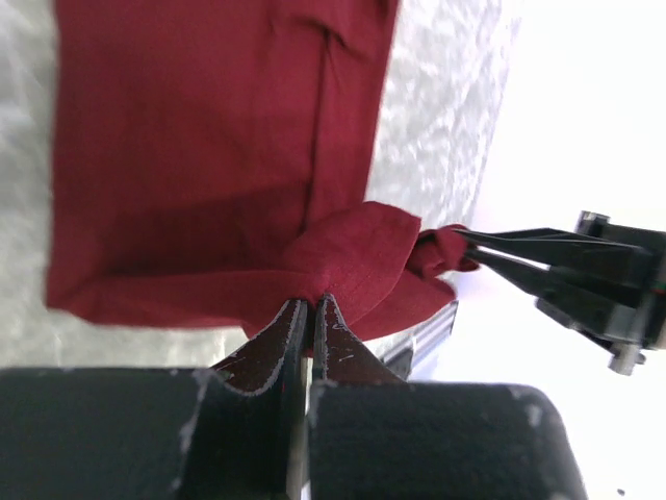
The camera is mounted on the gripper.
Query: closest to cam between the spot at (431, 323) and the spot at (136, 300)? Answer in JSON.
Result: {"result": "spot at (136, 300)"}
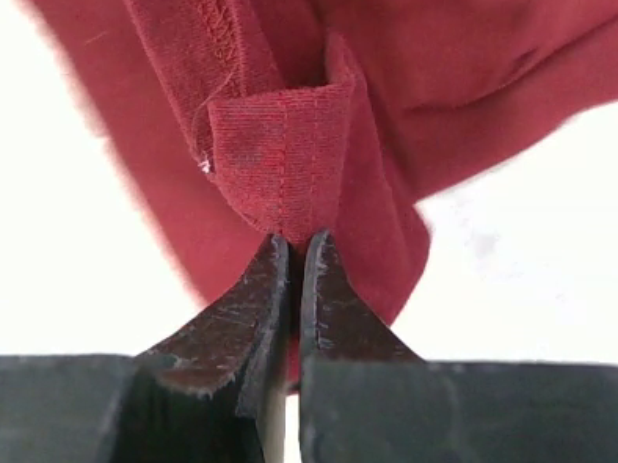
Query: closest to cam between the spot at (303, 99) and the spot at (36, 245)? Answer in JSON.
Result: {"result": "spot at (303, 99)"}
